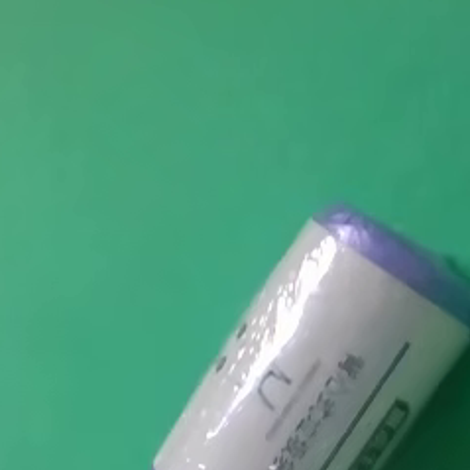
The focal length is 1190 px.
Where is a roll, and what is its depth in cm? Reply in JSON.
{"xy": [358, 321], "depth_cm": 36.0}
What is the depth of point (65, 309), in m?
0.546
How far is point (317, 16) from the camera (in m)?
0.505
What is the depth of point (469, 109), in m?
0.437
